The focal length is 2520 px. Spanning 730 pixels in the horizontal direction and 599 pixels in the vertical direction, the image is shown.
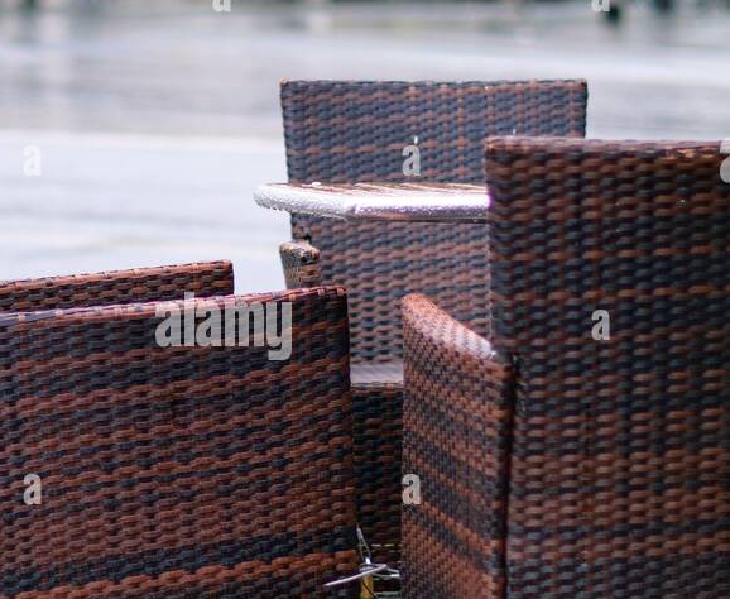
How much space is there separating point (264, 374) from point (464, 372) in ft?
1.82

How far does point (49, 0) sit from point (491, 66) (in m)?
25.7

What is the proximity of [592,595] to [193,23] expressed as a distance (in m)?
35.8

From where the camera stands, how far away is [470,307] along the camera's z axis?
6415 millimetres

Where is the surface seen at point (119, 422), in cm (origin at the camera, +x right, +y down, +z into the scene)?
(-45, 22, 456)

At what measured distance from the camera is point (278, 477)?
4.69 m

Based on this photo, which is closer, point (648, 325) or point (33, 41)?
point (648, 325)

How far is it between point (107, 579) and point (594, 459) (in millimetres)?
1017

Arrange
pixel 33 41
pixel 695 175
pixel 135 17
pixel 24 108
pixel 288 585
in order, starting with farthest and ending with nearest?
pixel 135 17
pixel 33 41
pixel 24 108
pixel 288 585
pixel 695 175

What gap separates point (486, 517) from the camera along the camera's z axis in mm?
4121

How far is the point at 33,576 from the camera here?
4.54 metres

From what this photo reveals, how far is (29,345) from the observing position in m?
4.49

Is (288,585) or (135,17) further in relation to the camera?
(135,17)

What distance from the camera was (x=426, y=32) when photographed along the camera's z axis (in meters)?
36.8

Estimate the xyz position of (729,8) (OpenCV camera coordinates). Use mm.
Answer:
(7530, -6020, 52869)

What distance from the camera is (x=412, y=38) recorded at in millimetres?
34136

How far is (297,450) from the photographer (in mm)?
4693

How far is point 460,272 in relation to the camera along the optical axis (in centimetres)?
637

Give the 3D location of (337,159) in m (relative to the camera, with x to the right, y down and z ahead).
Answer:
(-0.07, -0.35, 6.36)

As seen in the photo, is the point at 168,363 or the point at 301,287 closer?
the point at 168,363

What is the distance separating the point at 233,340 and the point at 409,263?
179cm

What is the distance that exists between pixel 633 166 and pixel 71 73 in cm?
2115

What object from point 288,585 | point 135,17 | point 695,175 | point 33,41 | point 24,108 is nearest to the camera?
point 695,175
